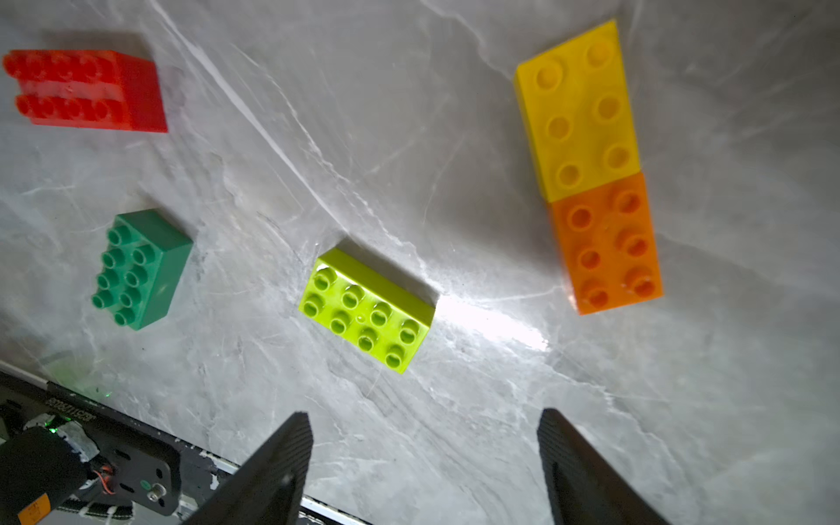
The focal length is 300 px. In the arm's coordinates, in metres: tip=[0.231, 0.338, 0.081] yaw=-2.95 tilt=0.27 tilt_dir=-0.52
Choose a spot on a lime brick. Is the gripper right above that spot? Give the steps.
Lime brick: pixel (351, 301)
Spot straight below the gripper: (445, 322)
Error right in the picture: about -0.045 m
Error up in the picture: about 0.015 m
Picture right, in the arm's axes = (cos(yaw), sin(yaw)) = (cos(-2.95), sin(-2.95)) = (-0.982, -0.190)
Picture up, in the arm's axes = (-sin(yaw), cos(yaw)) = (0.190, -0.982)
Move = error right * picture right + error up * picture up = -0.045 * (-0.982, -0.190) + 0.015 * (0.190, -0.982) = (0.047, -0.006) m
Goal = tip + move = (0.231, 0.338) + (0.047, -0.006) = (0.278, 0.332) m
Distance to move = sqrt(0.047^2 + (-0.006)^2) = 0.047 m
Lined up (within 0.02 m)? 0.047 >= 0.02, so no
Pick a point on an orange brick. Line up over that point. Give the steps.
Orange brick: pixel (602, 223)
Spot straight below the gripper: (445, 322)
Error right in the picture: about 0.061 m
Error up in the picture: about 0.056 m
Picture right, in the arm's axes = (cos(yaw), sin(yaw)) = (cos(-2.95), sin(-2.95)) = (-0.982, -0.190)
Picture up, in the arm's axes = (-sin(yaw), cos(yaw)) = (0.190, -0.982)
Move = error right * picture right + error up * picture up = 0.061 * (-0.982, -0.190) + 0.056 * (0.190, -0.982) = (-0.049, -0.067) m
Goal = tip + move = (0.231, 0.338) + (-0.049, -0.067) = (0.182, 0.271) m
Distance to move = sqrt((-0.049)^2 + (-0.067)^2) = 0.083 m
Already lined up (within 0.02 m)? 0.083 >= 0.02, so no
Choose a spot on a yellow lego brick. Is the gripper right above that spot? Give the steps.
Yellow lego brick: pixel (570, 82)
Spot straight below the gripper: (445, 322)
Error right in the picture: about 0.043 m
Error up in the picture: about 0.102 m
Picture right, in the arm's axes = (cos(yaw), sin(yaw)) = (cos(-2.95), sin(-2.95)) = (-0.982, -0.190)
Picture up, in the arm's axes = (-sin(yaw), cos(yaw)) = (0.190, -0.982)
Move = error right * picture right + error up * picture up = 0.043 * (-0.982, -0.190) + 0.102 * (0.190, -0.982) = (-0.023, -0.108) m
Goal = tip + move = (0.231, 0.338) + (-0.023, -0.108) = (0.208, 0.230) m
Distance to move = sqrt((-0.023)^2 + (-0.108)^2) = 0.110 m
Lined up (within 0.02 m)? 0.110 >= 0.02, so no
